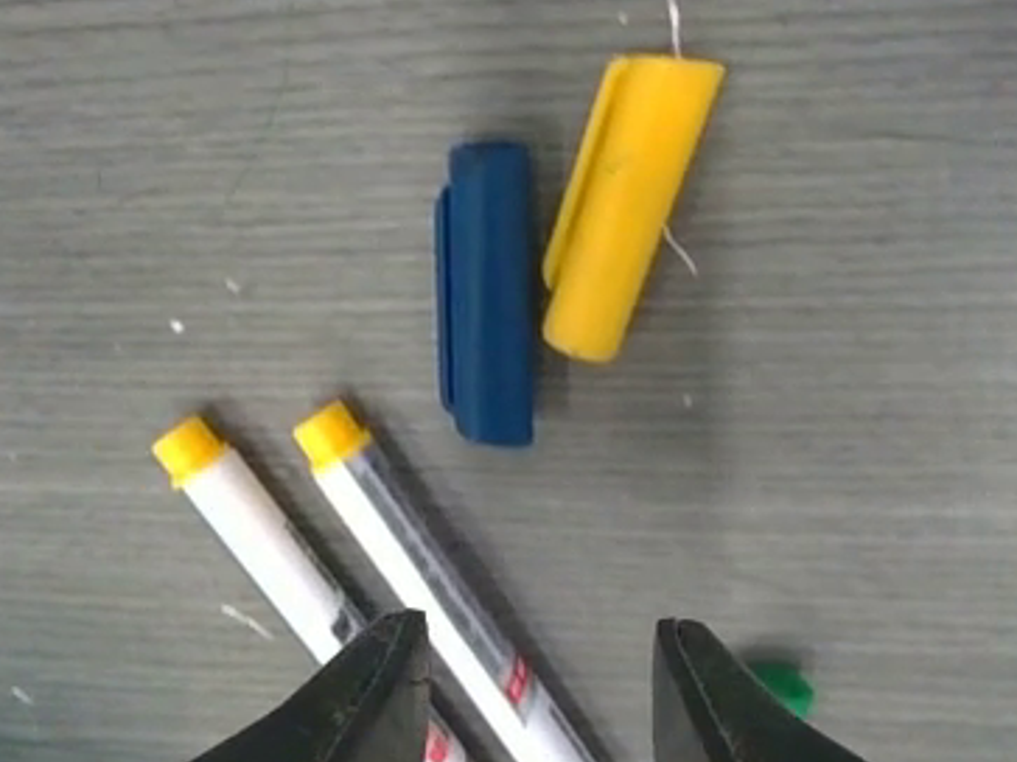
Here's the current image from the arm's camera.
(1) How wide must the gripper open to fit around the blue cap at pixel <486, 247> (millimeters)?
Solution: 13 millimeters
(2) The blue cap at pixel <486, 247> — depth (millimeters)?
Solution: 164 millimeters
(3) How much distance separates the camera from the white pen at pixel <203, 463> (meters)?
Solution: 0.185 meters
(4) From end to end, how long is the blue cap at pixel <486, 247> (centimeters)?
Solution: 4.1 centimeters
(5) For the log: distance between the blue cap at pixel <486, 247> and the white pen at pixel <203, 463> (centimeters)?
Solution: 5.6 centimeters
